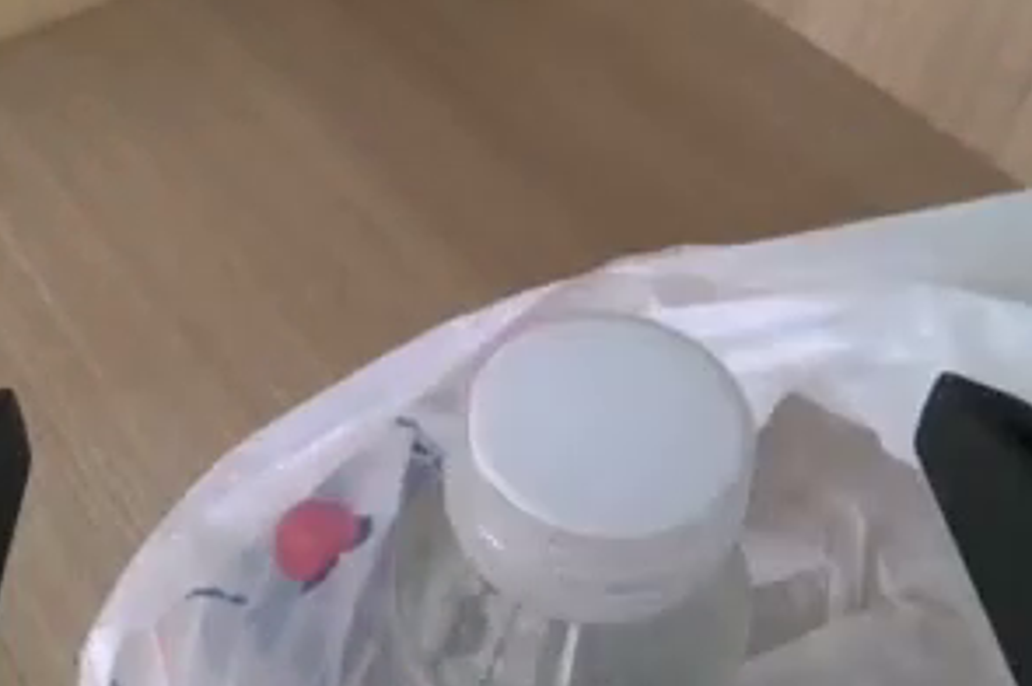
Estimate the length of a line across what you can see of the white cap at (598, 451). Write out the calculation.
Actual size ≈ 4.4 cm
Endpoints: (598, 316), (598, 621)
Size in the image = 621 - 316 = 305 px
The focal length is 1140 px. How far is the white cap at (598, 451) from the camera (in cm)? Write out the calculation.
Depth = focal length * actual size / size in the image = 1140 * 4.4 / 305 = 16.4 cm
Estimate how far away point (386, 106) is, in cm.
49.2
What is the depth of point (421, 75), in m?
0.505
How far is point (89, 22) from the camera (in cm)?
52.0
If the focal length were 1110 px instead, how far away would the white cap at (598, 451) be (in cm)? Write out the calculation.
Depth = focal length * actual size / size in the image = 1110 * 4.4 / 305 = 16.0 cm
